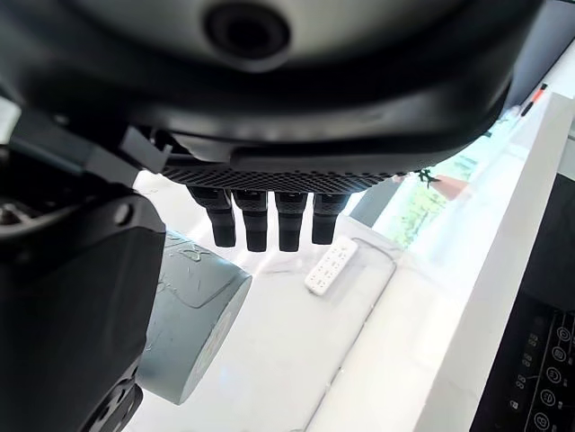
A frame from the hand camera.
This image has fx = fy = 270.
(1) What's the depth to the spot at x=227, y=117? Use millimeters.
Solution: 52
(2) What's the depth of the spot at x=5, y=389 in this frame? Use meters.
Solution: 0.047
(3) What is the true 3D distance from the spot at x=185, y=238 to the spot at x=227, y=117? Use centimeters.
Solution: 12.2
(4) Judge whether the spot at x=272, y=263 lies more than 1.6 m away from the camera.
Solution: No.
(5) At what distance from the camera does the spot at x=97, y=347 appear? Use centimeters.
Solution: 6.3
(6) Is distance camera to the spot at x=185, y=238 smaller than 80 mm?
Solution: No.
